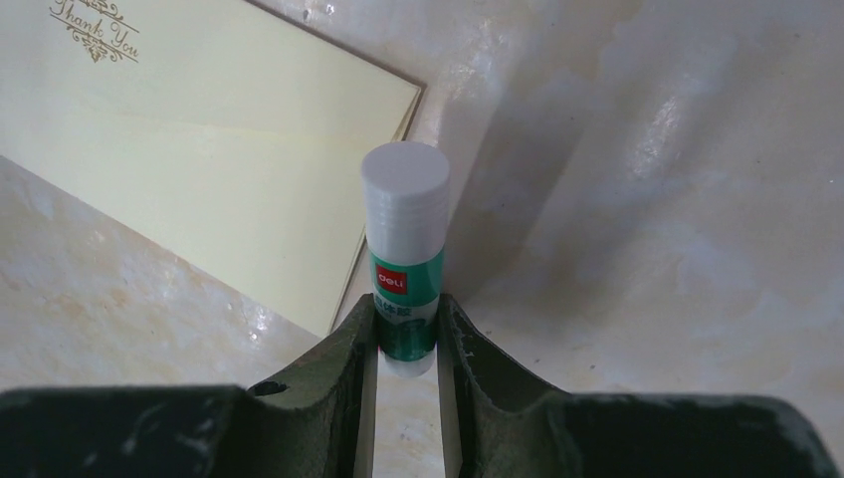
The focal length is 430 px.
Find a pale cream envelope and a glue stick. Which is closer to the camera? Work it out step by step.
Pale cream envelope: at (203, 119), depth ≈ 14.7 cm
Glue stick: at (405, 166), depth ≈ 9.5 cm
Compare the depths: 9.5 < 14.7
Closer to the camera: glue stick
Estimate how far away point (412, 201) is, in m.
0.090
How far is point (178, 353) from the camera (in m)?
0.224
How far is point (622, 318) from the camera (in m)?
0.133
